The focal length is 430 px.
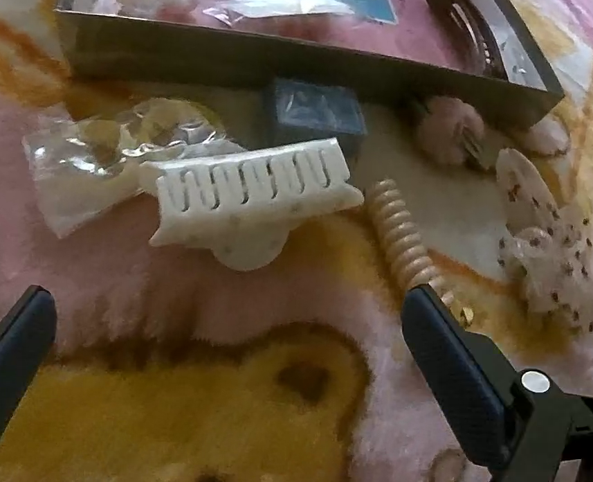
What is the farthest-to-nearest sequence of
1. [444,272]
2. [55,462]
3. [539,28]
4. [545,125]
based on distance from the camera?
[539,28]
[545,125]
[444,272]
[55,462]

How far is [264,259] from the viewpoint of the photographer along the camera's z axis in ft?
0.539

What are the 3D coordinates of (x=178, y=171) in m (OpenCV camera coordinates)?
(-0.037, -0.022, 0.131)

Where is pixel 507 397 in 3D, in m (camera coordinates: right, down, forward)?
(0.043, 0.033, 0.075)

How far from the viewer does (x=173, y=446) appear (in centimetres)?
12.6

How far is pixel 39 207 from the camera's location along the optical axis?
142 mm

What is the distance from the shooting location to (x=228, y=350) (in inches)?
5.79

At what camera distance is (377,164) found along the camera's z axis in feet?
0.666

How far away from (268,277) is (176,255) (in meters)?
0.036

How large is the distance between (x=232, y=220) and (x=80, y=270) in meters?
0.059

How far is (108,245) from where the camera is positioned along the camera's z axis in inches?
5.73

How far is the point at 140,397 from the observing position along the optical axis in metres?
0.129

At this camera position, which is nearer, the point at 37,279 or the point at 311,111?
the point at 37,279

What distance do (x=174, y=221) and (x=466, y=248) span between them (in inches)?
5.56

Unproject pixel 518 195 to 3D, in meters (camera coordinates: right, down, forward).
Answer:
(0.112, -0.018, 0.193)

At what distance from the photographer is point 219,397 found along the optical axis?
139 mm

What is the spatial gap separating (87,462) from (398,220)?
14.8cm

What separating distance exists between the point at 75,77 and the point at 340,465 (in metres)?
0.202

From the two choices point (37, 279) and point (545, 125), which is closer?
point (37, 279)

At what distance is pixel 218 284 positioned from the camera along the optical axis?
15.5 centimetres

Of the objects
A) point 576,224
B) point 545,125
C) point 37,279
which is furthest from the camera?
point 545,125

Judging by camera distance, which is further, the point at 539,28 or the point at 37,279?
the point at 539,28

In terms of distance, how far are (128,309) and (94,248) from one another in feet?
0.086
